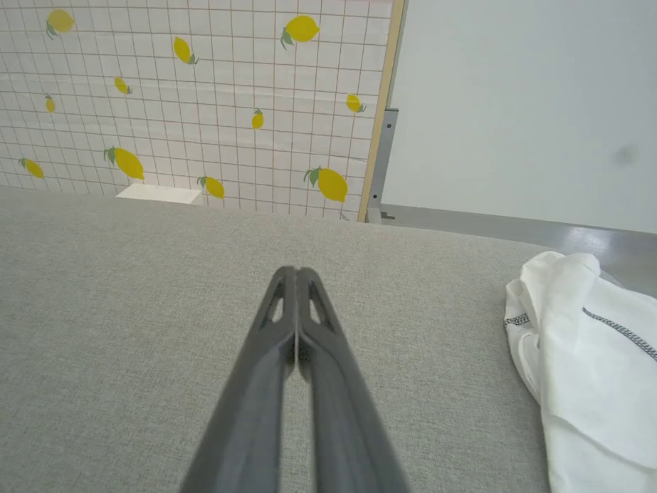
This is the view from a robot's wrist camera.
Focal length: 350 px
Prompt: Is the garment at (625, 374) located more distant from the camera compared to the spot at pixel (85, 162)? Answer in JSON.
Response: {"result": false}

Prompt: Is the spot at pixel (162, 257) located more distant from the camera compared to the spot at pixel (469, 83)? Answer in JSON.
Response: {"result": false}

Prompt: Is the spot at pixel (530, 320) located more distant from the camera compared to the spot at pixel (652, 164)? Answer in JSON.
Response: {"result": false}

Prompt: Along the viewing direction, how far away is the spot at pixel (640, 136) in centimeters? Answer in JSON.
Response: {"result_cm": 98.6}

